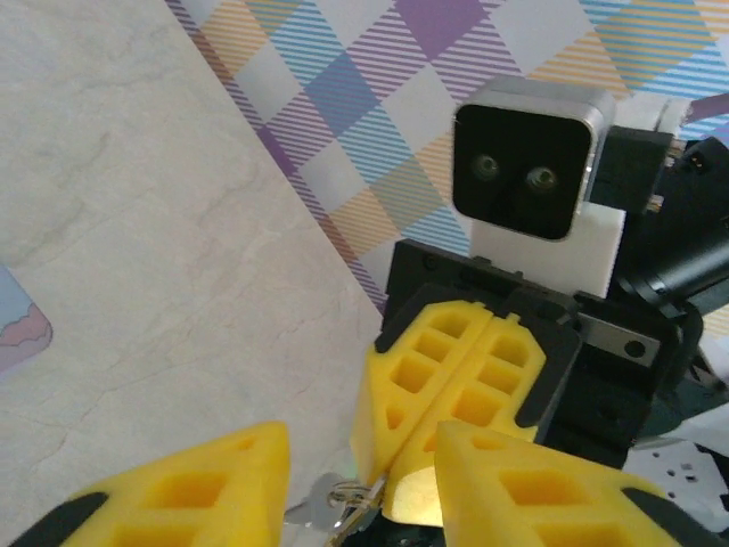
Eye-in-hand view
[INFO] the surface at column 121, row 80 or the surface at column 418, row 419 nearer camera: surface at column 418, row 419
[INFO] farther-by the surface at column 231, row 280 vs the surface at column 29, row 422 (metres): 0.197
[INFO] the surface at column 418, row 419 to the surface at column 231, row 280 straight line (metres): 0.417
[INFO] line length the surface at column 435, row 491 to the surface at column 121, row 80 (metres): 0.560
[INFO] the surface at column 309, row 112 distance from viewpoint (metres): 0.688
